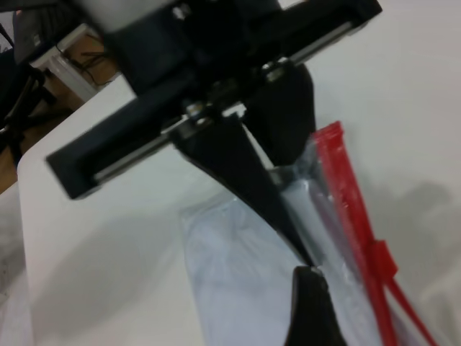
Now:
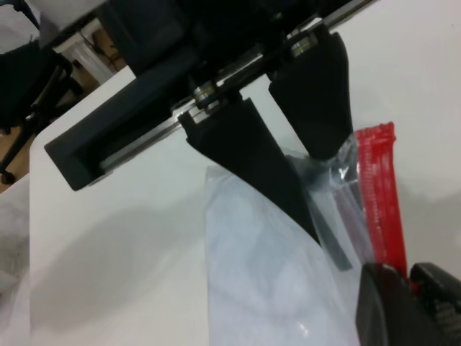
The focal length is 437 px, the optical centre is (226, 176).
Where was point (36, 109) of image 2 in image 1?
[10, 122]
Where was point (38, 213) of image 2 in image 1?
[31, 228]
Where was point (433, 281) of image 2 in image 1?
on the gripper
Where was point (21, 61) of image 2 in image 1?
out of view
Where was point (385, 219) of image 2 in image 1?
moved
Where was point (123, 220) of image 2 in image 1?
[118, 230]
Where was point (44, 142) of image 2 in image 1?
[31, 157]
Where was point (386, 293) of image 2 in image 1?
on the gripper
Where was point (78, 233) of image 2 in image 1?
[73, 245]
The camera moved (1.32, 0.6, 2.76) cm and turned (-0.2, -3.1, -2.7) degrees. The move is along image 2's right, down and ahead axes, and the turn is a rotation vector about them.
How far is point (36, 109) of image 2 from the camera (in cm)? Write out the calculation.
In image 1: (10, 122)
Lens distortion: small
With the camera's turn undone = (10, 122) rotated by (0.2, 3.1, 2.7) degrees = (41, 112)
Parallax in x = 41 − 36 = 5 px, too small to triangulate
Estimated depth ≈ 229.3 cm
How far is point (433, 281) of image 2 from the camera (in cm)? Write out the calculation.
In image 1: it moves with the camera, so can't triangulate
Estimated depth ≈ 11.4 cm
